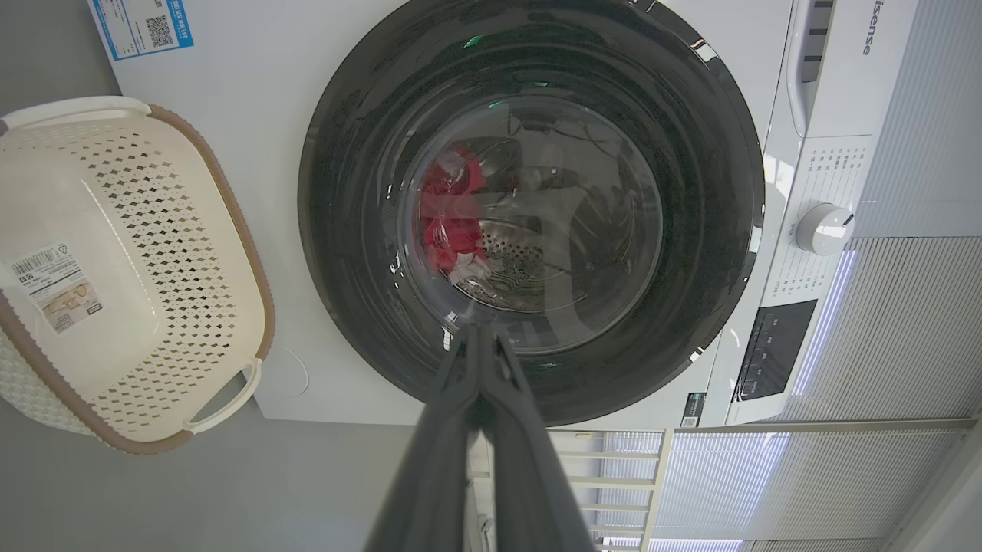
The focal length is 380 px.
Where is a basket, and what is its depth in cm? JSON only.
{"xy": [138, 303], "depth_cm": 40.9}
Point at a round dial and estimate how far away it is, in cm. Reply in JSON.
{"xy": [823, 234], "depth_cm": 35.6}
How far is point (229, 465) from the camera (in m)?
0.530
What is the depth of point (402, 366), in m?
0.419
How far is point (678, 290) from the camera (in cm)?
38.0
